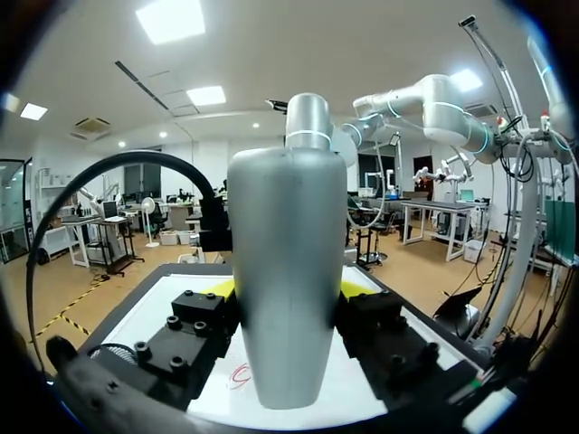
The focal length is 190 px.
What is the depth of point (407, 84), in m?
2.100
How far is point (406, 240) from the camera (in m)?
2.879
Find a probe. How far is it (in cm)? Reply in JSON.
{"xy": [287, 270], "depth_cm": 7.4}
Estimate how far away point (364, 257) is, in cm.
235.6
